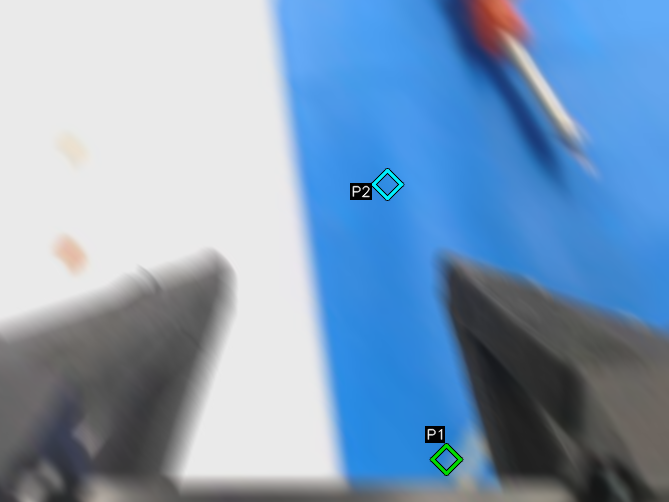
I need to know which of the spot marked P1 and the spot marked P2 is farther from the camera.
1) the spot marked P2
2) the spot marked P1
1
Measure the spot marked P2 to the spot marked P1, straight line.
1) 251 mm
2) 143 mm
2
